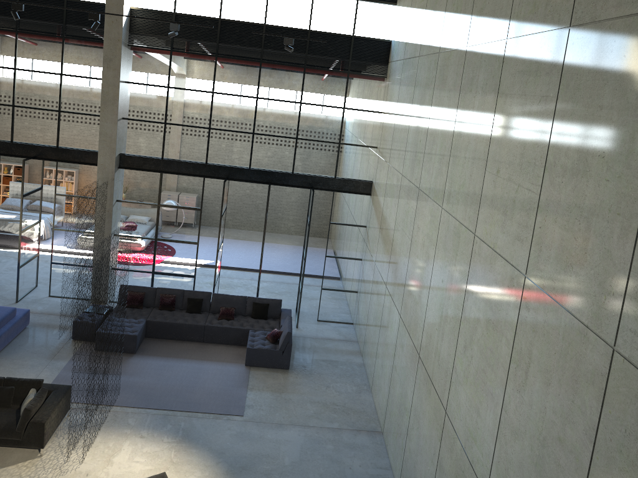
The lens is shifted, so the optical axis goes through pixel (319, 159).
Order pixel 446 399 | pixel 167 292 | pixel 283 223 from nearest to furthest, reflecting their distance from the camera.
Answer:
pixel 446 399 → pixel 167 292 → pixel 283 223

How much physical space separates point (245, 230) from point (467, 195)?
52.4 ft

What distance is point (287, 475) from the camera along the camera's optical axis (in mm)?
8578

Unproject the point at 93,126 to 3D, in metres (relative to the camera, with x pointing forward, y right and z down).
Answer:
(13.32, -5.50, -0.81)

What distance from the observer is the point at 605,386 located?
3757 mm

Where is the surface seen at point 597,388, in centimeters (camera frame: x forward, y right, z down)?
(384, 196, 161)

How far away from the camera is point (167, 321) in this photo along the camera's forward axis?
12329 mm

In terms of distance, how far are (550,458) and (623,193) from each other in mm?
2219

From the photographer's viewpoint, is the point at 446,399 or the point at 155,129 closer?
the point at 446,399

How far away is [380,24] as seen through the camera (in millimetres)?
13347

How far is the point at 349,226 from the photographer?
14020 mm

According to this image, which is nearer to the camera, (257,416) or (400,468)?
(400,468)

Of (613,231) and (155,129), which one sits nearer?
(613,231)

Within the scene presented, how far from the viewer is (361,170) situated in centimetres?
1383

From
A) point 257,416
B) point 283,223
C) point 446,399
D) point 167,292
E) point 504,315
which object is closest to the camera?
point 504,315

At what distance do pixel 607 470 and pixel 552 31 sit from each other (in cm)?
361

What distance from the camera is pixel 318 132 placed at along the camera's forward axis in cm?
1363

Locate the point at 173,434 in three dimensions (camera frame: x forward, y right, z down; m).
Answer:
(9.21, -2.45, 4.64)

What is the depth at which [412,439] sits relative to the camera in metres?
8.06

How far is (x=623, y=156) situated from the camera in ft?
12.6

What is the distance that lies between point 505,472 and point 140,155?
1081 cm

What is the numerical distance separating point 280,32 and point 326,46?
1.16 m

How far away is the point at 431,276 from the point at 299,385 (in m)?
4.75
